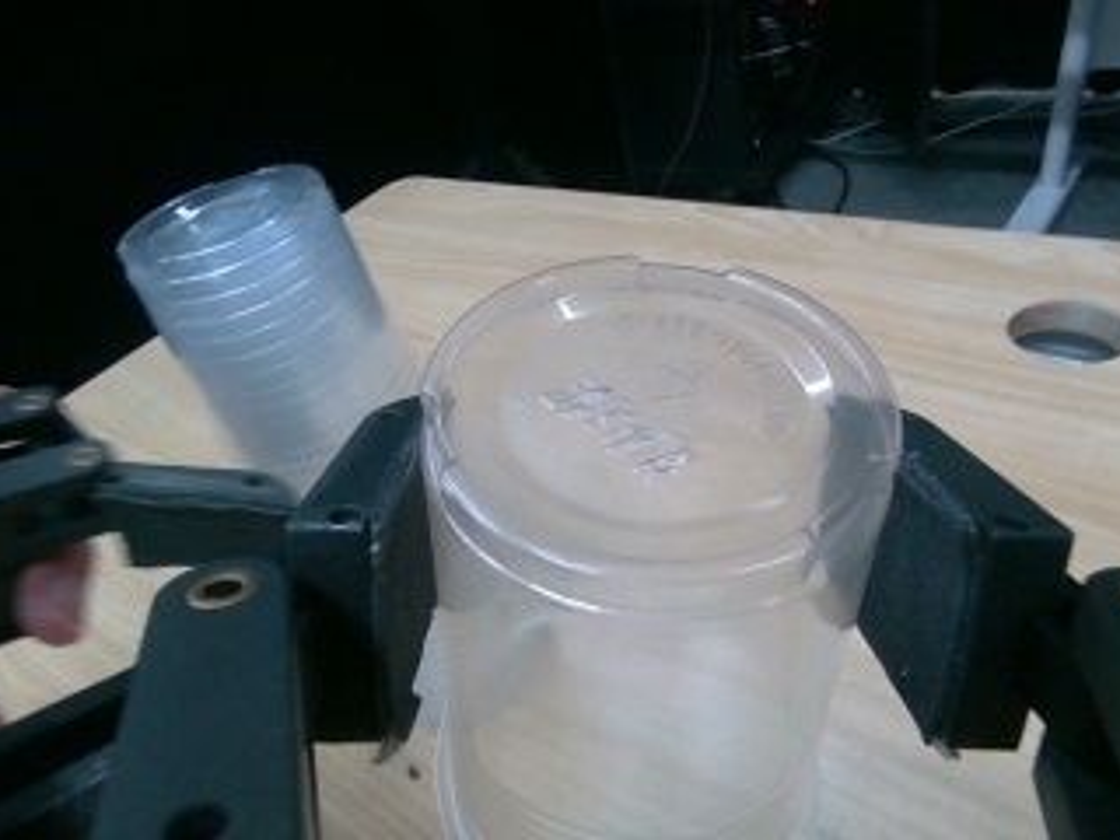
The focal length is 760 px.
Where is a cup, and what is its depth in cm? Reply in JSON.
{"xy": [663, 411], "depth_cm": 8.1}
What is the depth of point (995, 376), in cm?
33.8
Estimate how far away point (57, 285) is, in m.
1.05
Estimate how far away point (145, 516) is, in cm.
15.1
